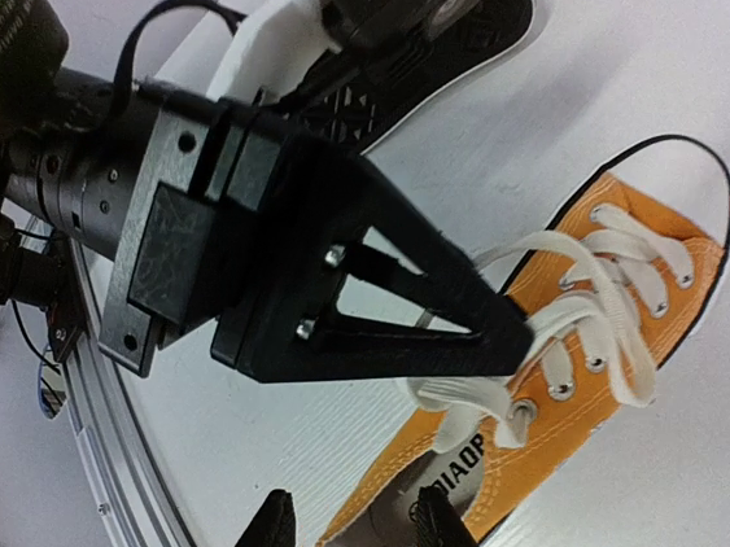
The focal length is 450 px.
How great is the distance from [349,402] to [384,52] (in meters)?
0.191

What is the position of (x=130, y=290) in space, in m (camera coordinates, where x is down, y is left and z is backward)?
(0.004, 0.050, -0.086)

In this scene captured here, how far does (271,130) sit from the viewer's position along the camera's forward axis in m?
0.081

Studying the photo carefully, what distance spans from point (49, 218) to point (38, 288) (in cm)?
39.9

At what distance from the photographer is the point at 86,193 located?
109 millimetres

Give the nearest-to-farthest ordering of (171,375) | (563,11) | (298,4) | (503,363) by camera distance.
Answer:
(298,4), (503,363), (563,11), (171,375)

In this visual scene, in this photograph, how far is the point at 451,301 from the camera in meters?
0.118

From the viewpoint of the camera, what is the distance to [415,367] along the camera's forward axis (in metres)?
0.122

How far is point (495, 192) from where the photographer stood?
0.790ft

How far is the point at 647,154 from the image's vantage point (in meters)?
0.166

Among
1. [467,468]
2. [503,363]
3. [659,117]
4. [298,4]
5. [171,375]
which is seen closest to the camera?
[298,4]

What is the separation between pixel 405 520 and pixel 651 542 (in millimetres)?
120

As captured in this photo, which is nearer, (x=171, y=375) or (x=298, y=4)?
(x=298, y=4)

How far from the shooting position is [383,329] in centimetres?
13.4

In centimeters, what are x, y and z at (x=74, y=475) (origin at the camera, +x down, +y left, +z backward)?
(20.3, 29.3, -35.4)

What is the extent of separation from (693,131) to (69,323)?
0.556 m

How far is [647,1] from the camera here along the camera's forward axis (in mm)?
220

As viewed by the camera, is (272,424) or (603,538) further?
(272,424)

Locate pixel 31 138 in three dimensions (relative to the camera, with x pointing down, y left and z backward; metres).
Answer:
(-0.043, 0.104, -0.109)

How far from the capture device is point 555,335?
14.9 cm

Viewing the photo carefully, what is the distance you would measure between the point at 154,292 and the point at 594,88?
255mm

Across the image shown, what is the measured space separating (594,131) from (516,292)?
11.3cm

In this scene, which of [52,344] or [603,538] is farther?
[52,344]
